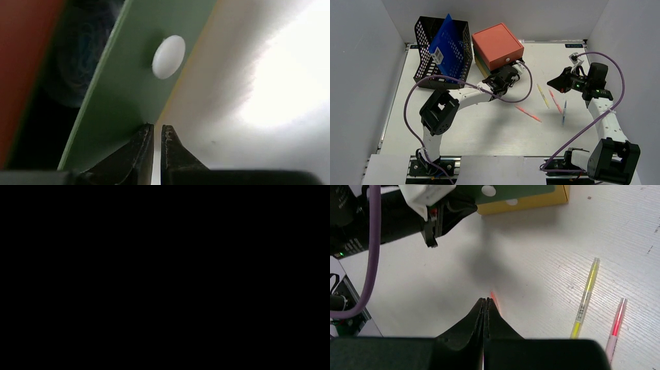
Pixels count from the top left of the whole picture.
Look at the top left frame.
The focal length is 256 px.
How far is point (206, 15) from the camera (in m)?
0.152
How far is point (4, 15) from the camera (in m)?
0.085
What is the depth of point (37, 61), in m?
0.105
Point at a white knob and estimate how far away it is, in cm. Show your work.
Location: (169, 56)
Endpoints: (158, 77), (178, 36)
Apparent span = √((178 - 158)² + (77 - 36)²) = 46 px
Real span ≈ 2.2 cm
Distance from the camera = focal length × real span / apparent span = 256 × 2.2 / 46 = 12.2 cm
